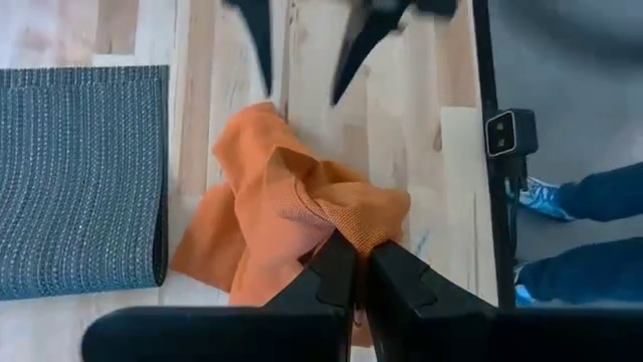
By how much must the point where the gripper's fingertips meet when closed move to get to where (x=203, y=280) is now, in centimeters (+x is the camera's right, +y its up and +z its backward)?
(-13.2, -7.8, -21.9)

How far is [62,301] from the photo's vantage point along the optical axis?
12.68 inches

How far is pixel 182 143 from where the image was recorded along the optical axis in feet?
1.16

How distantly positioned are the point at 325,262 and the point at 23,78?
0.45 meters

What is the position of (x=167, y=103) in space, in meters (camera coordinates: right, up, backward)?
(-0.174, 0.090, -0.360)

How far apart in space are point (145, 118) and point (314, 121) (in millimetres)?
186

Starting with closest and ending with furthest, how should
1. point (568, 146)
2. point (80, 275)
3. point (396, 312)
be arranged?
point (396, 312) → point (80, 275) → point (568, 146)

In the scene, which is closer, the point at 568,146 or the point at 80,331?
the point at 80,331

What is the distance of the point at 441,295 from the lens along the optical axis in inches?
2.43

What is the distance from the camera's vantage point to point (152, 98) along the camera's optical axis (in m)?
0.36

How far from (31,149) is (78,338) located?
201 millimetres

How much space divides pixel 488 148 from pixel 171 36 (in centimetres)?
38.6

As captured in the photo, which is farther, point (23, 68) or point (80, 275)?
point (23, 68)

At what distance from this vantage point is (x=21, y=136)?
340mm

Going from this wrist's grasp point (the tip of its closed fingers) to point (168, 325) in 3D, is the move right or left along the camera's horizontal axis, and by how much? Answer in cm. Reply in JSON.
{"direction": "left", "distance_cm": 2.7}

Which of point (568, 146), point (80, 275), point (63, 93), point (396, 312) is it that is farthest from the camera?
point (568, 146)

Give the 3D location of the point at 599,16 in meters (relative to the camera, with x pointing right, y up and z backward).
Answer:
(1.095, 0.664, -1.280)

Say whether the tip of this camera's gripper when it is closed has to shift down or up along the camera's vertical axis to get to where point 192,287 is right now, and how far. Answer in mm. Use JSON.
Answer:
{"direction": "down", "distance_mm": 87}

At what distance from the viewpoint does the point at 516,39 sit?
4.037ft

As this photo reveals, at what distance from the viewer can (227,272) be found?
1.078 feet

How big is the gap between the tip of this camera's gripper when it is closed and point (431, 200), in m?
0.28

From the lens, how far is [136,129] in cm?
35.1

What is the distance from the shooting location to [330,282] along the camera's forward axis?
0.07 metres

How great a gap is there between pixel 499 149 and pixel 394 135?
0.374ft

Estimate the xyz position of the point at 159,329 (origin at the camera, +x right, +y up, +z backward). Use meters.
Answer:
(-0.018, -0.016, -0.035)

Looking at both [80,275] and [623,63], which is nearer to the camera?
[80,275]

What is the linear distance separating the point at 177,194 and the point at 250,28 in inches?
8.02
